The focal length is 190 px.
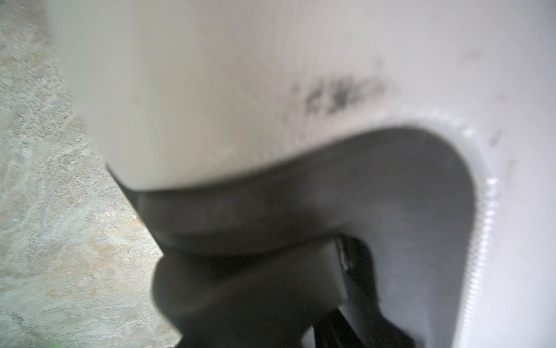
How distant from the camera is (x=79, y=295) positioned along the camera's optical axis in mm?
213

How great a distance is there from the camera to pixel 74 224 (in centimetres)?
19.2

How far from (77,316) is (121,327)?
0.049m

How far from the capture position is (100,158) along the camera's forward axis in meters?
0.184

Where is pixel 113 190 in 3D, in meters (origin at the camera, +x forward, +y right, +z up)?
(0.196, -0.161, -0.012)

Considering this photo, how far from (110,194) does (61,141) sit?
56mm

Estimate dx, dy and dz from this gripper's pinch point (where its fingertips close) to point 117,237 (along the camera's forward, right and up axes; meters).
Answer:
(0.115, -0.169, -0.010)

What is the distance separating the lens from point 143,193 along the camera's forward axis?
0.191 ft

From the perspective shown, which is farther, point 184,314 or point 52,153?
point 52,153

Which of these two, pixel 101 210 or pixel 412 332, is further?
pixel 101 210

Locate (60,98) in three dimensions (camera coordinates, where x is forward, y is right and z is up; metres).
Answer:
(0.162, -0.177, 0.062)

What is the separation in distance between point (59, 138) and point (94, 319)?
198 millimetres

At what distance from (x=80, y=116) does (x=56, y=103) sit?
0.055 ft

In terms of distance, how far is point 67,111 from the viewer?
16.6 cm

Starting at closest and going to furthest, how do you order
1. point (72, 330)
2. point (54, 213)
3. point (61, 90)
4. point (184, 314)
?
point (184, 314) → point (61, 90) → point (54, 213) → point (72, 330)

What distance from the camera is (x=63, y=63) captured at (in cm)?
14.4

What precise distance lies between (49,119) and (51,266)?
0.139 metres

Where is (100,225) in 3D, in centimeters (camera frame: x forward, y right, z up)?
(20.1, -17.8, -4.6)

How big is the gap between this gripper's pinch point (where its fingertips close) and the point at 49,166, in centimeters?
22.1

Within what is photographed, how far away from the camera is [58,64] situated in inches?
6.17

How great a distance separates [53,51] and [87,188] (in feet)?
0.357

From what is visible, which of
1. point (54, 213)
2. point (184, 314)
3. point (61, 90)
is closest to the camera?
point (184, 314)

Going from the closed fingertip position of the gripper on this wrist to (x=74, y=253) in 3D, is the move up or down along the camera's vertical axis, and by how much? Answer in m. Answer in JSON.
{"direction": "down", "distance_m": 0.022}

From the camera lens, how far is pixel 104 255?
21.1 centimetres

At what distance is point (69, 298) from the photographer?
210mm

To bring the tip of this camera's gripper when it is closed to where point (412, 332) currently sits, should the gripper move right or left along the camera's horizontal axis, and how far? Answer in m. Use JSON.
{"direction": "right", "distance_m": 0.043}

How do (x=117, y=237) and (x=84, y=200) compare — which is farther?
(x=117, y=237)
